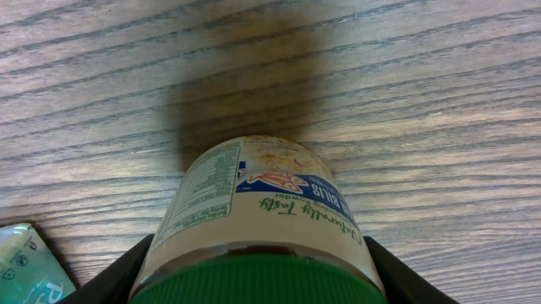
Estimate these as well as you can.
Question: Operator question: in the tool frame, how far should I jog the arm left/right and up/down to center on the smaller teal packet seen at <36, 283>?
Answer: Aligning the claw with the smaller teal packet seen at <36, 283> in the tool frame takes 0.100 meters to the left and 0.030 meters down.

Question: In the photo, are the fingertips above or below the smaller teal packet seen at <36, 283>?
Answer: In the photo, the fingertips are above the smaller teal packet seen at <36, 283>.

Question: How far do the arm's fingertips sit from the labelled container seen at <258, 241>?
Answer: The labelled container seen at <258, 241> is 0.040 meters away.

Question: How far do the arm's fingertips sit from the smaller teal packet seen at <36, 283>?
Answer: The smaller teal packet seen at <36, 283> is 0.105 meters away.

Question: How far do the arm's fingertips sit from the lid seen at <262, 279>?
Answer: The lid seen at <262, 279> is 0.043 meters away.

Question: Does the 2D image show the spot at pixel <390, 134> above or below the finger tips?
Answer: In the 2D image, the spot at pixel <390, 134> is above the finger tips.

